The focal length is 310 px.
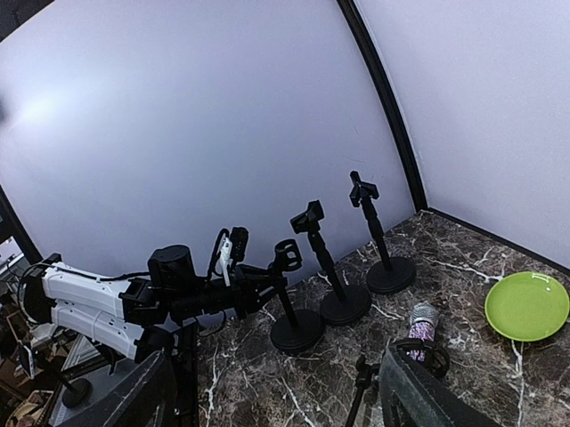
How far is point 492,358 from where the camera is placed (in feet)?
1.110

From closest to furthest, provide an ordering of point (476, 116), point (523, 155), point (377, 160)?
1. point (523, 155)
2. point (476, 116)
3. point (377, 160)

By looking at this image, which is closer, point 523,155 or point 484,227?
point 523,155

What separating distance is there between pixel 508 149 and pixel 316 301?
1.683ft

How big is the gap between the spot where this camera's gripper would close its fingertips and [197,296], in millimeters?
397

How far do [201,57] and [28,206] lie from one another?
0.569 meters

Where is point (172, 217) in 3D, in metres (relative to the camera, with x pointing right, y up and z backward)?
(-0.248, -0.007, -0.696)

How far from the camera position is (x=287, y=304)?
0.560 meters

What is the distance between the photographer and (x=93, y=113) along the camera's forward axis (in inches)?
23.08

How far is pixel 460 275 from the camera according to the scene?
518mm

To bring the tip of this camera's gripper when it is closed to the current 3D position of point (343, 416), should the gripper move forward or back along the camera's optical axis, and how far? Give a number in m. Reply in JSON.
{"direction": "forward", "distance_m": 0.287}

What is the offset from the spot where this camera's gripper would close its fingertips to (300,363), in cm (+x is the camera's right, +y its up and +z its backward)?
(4.3, -22.3, -42.4)

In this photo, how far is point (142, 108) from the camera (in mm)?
614

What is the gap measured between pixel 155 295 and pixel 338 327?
345 millimetres

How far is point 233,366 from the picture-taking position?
0.574 metres

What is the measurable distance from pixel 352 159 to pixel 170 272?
532 mm

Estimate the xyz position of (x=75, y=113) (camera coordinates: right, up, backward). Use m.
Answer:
(-0.467, 0.234, -0.574)

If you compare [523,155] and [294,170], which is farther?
[294,170]

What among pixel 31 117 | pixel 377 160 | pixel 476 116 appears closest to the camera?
pixel 476 116

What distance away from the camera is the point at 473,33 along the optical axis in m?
0.385

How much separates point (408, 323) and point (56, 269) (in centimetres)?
65.7

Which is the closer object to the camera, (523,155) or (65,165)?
(523,155)

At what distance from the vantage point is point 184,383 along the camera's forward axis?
0.555 metres

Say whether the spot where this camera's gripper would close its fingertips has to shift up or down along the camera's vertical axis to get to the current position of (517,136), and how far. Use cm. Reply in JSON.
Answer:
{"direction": "up", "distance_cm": 18.9}

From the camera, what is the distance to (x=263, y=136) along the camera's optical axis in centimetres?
69.6

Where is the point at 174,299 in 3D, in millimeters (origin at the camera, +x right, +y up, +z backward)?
(-164, -136, -457)

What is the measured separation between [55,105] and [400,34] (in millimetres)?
807
